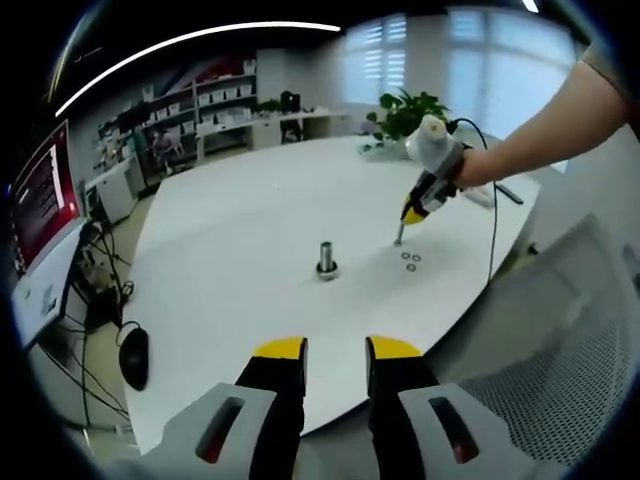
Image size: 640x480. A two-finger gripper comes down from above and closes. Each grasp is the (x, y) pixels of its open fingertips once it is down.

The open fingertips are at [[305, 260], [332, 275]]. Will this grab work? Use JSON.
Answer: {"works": false, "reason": "misses"}

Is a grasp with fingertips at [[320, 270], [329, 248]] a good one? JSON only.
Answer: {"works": true}

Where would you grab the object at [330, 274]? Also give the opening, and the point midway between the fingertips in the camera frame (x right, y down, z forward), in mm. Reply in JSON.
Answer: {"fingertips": [[310, 262], [341, 256]], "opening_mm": 53, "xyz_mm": [-11, 26, 347]}

